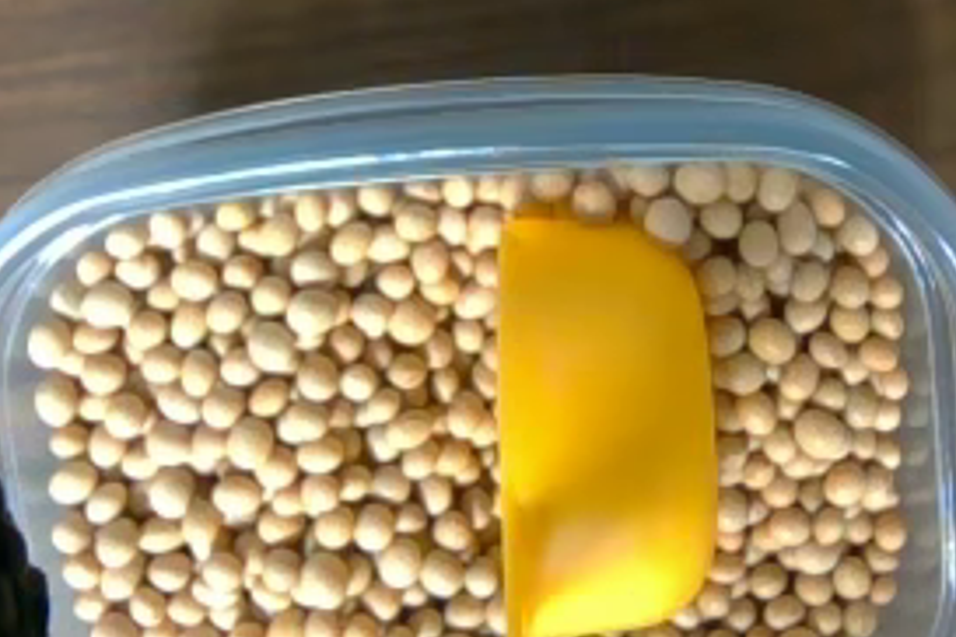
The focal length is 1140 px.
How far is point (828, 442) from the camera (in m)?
0.180
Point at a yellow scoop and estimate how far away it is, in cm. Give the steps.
Position in the image: (604, 348)
Edge pixels: (501, 504), (711, 499)
Span in pixels = √((711 − 501)² + (504 − 499)²) = 210 px
Real span ≈ 3.1 cm
Depth = focal length × real span / span in pixels = 1140 × 3.1 / 210 = 16.8 cm
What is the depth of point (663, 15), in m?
0.227
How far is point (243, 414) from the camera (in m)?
0.179
